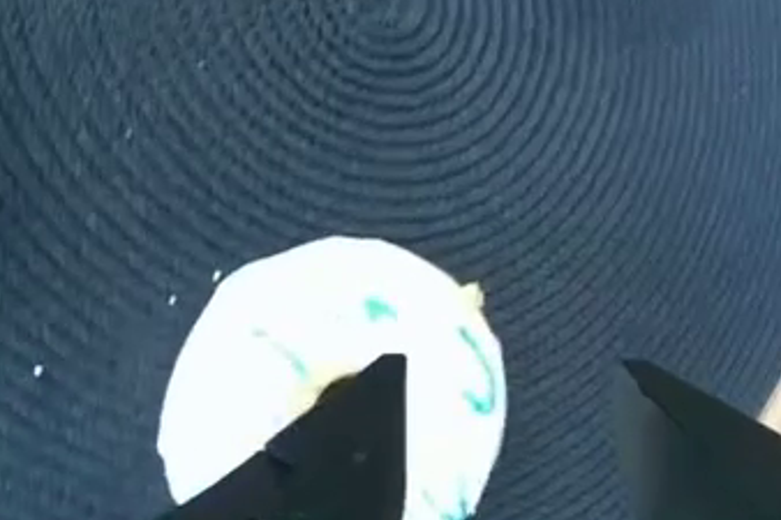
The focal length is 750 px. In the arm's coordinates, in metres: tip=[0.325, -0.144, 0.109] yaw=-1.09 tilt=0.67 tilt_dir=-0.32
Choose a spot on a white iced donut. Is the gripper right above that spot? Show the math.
White iced donut: at (343, 301)
Going straight down, the gripper lands at: (300, 371)
Gap right in the image ≈ -0.001 m
Gap up in the image ≈ 0.017 m
Image right, in the arm's axes = (cos(yaw), sin(yaw)) = (cos(-1.09), sin(-1.09)) = (0.462, -0.887)
Image up, in the arm's axes = (-sin(yaw), cos(yaw)) = (0.887, 0.462)
Move = gap right * image right + gap up * image up = -0.001 * (0.462, -0.887) + 0.017 * (0.887, 0.462) = (0.015, 0.009) m
New position = tip + move = (0.325, -0.144) + (0.015, 0.009) = (0.340, -0.135) m
Length of the move = sqrt(0.015^2 + 0.009^2) = 0.017 m
Lined up (within 0.02 m)? 0.017 < 0.02, so yes
